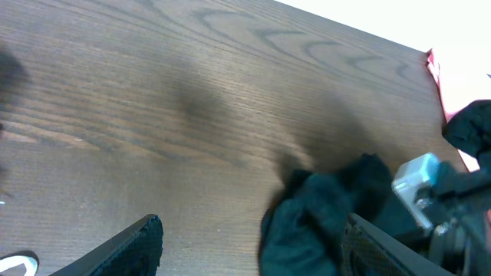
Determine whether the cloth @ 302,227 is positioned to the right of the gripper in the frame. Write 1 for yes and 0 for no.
1
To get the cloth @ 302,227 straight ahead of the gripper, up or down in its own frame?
down
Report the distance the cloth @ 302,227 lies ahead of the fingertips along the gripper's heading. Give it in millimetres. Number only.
179
